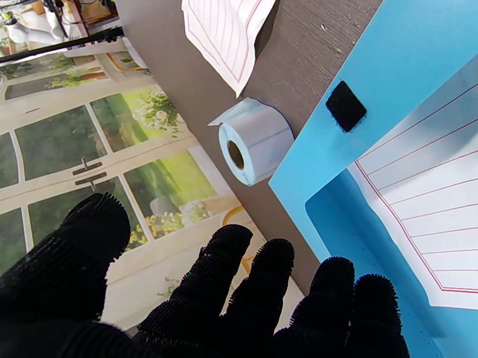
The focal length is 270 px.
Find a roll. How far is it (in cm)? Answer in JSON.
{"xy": [251, 144], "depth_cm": 31.1}
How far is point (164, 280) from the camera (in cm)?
49.9
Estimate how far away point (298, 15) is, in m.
0.236
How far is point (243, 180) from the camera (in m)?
0.360
